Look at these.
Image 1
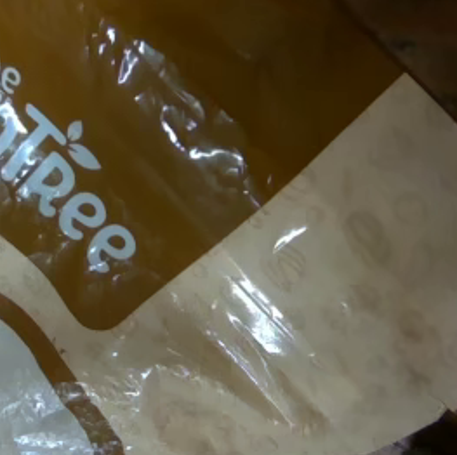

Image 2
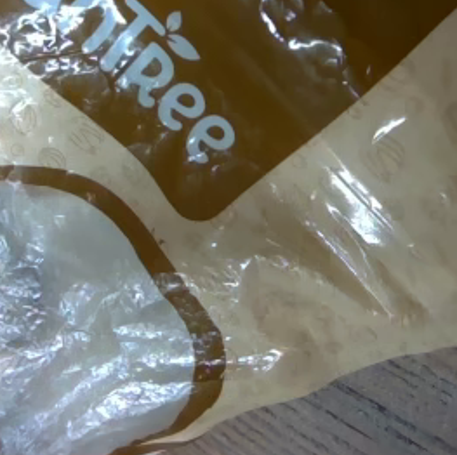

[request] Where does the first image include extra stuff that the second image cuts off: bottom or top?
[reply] Top
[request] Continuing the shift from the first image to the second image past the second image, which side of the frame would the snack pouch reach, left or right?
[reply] Right
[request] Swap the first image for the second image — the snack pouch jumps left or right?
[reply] Right
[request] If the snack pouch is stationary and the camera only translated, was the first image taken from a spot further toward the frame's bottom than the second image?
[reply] No
